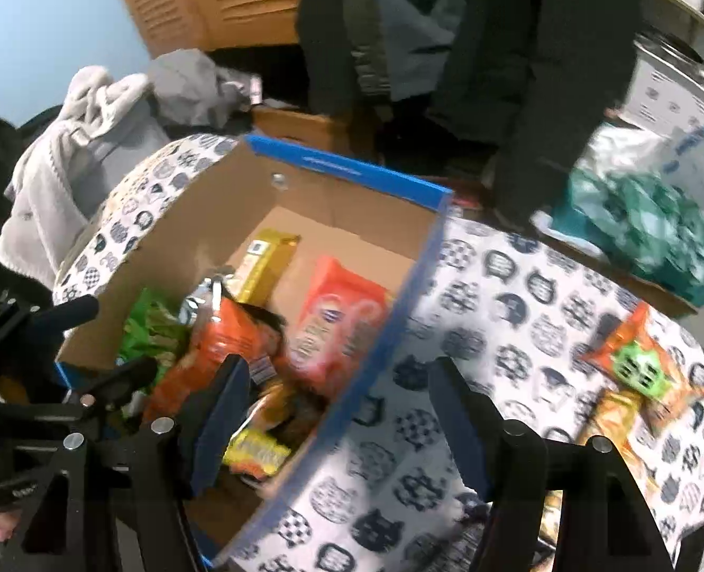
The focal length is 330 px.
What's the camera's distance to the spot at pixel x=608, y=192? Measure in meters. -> About 0.336 meters.
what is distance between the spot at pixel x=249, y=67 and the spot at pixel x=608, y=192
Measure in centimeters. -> Straight line: 93.6 centimeters.
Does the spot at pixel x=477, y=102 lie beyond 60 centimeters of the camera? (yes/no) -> No.
